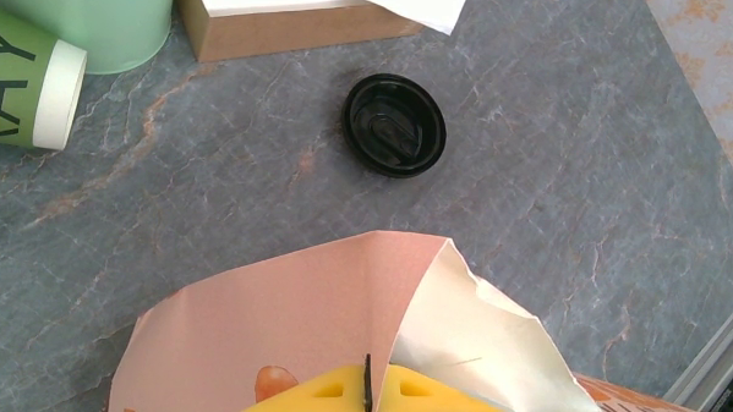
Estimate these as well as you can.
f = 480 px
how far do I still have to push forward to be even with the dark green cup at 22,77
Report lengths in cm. 17.6 cm
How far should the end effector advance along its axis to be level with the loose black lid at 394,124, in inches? 13.1 in
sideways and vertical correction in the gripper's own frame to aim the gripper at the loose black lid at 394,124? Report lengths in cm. Right: 1.9 cm and down: 3.9 cm
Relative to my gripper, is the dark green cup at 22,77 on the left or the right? Left
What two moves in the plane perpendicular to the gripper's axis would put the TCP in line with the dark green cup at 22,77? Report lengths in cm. Left: 17.8 cm and up: 2.8 cm
